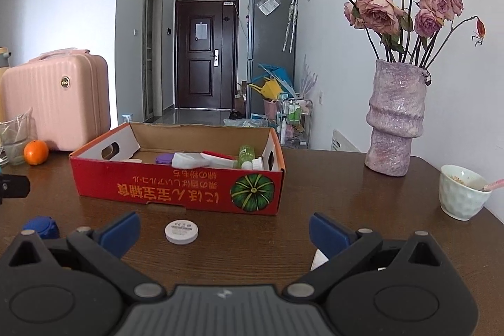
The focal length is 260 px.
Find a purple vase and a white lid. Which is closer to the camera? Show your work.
Purple vase: pixel (396, 114), depth: about 43.3 cm
White lid: pixel (181, 232), depth: about 30.5 cm
Comparison: 30.5 < 43.3
Answer: white lid
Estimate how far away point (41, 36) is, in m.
2.428
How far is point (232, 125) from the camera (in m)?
2.868
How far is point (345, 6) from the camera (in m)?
0.471
